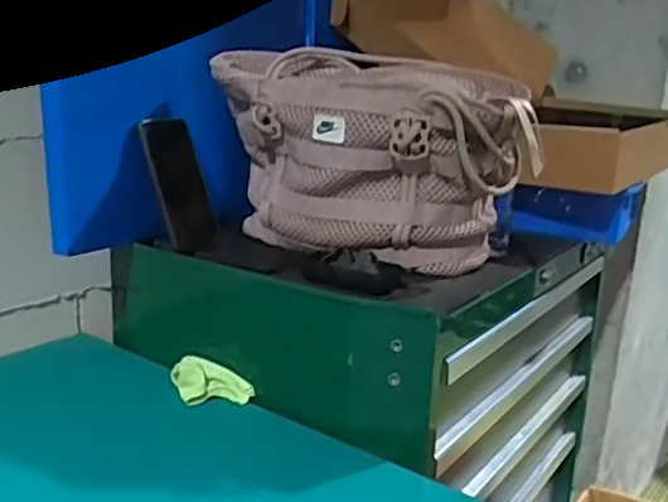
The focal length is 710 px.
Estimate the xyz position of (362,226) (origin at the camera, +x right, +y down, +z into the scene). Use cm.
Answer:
(3.3, -2.8, 82.1)

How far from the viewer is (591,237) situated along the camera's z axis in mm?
1136

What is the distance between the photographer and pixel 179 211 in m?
0.943

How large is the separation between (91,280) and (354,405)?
42.9 centimetres

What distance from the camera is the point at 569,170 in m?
1.076

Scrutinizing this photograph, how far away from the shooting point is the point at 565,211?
1.117 meters

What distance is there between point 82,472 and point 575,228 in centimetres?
82.3

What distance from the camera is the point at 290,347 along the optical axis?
760mm

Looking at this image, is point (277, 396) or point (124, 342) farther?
point (124, 342)

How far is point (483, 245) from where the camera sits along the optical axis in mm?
882

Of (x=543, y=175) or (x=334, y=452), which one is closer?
(x=334, y=452)

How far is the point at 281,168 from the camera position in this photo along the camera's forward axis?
86.6 centimetres

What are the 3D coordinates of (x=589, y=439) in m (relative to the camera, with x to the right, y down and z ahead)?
(0.550, 0.406, 1.528)

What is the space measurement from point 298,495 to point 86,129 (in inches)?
18.26

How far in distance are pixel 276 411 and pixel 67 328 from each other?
344 mm

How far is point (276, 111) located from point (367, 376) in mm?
324

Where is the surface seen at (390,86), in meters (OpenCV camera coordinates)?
(0.059, -0.173, 0.748)

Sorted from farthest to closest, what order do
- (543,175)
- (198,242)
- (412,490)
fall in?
(543,175)
(198,242)
(412,490)

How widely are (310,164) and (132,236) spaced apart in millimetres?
227

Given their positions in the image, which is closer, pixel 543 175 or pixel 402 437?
pixel 402 437

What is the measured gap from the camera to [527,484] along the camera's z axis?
1.126 meters

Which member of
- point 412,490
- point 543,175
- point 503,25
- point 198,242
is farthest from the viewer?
point 503,25

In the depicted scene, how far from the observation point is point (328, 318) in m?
0.718
